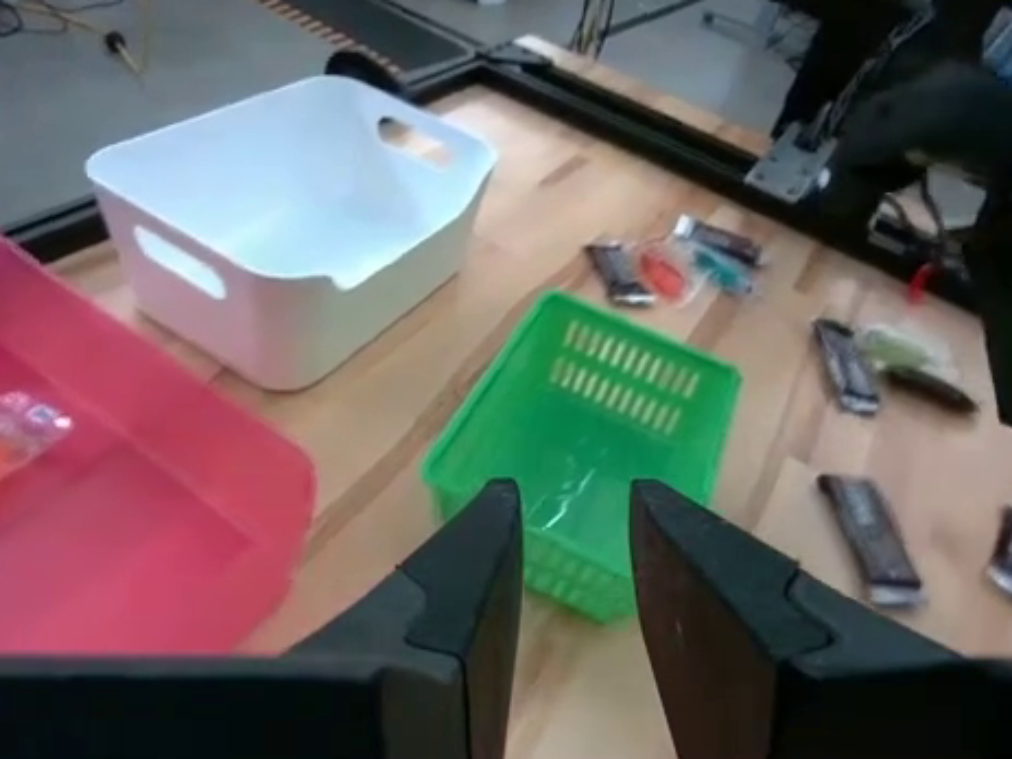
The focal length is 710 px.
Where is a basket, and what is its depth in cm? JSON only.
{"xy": [291, 228], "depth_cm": 46.4}
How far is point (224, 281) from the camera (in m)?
0.320
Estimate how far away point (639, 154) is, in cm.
66.4
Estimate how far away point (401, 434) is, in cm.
36.4
